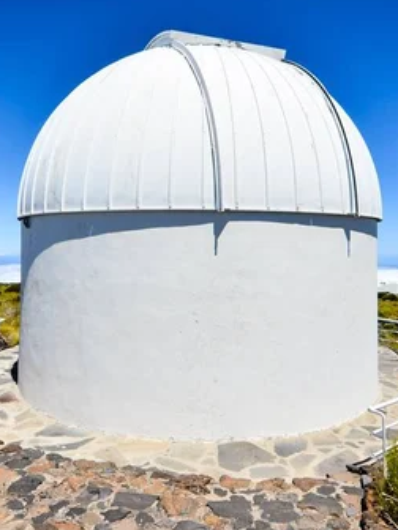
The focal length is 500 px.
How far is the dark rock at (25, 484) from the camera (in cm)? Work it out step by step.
Edge pixels: (10, 494), (40, 475)
True size ≈ 37.0 cm
Size in pixels = √((40 − 10)² + (494 − 475)²) = 36 px
Distance from the camera = focal length × true size ÷ size in pixels = 500 × 37.0 ÷ 36 = 513.9 cm
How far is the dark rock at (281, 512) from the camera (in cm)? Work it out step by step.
Edge pixels: (261, 514), (297, 514)
True size ≈ 34.6 cm
Size in pixels = 297 − 261 = 36 px
Distance from the camera = focal length × true size ÷ size in pixels = 500 × 34.6 ÷ 36 = 480.6 cm
